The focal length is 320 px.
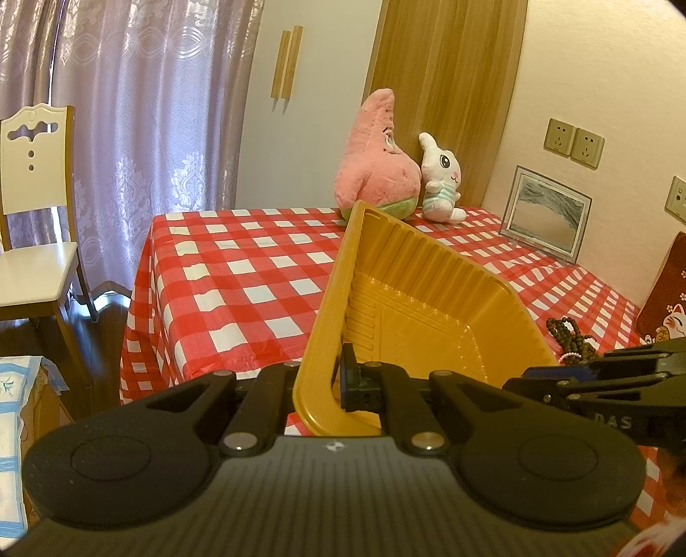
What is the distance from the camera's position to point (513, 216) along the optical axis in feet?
2.148

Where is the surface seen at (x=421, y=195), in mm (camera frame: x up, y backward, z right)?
(161, -639, 179)

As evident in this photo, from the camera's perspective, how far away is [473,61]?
591mm

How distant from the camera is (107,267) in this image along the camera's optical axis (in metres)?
1.159

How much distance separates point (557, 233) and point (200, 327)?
0.747 meters

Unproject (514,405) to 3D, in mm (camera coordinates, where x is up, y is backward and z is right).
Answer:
(-35, -69, 47)

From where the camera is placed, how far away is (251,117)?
3.459ft

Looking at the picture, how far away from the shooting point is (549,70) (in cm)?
60.0

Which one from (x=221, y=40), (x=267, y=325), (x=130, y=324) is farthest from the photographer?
(x=221, y=40)

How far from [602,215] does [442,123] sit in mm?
467

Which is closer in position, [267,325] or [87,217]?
[267,325]

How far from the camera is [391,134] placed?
52.0 cm

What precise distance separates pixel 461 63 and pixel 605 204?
489 millimetres

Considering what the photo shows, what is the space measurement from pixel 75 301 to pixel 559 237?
71.94 inches

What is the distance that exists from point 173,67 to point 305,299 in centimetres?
117.3

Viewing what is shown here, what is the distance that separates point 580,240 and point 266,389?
0.800 m

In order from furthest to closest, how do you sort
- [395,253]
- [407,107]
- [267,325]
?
[407,107] > [395,253] > [267,325]

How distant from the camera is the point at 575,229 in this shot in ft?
1.965

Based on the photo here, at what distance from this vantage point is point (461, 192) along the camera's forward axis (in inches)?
31.84

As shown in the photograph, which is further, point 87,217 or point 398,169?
point 87,217

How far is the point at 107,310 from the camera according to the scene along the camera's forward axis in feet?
3.956

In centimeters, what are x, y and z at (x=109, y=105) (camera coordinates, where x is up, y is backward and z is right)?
(62.1, -84.8, -84.1)

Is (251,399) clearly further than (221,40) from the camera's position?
No
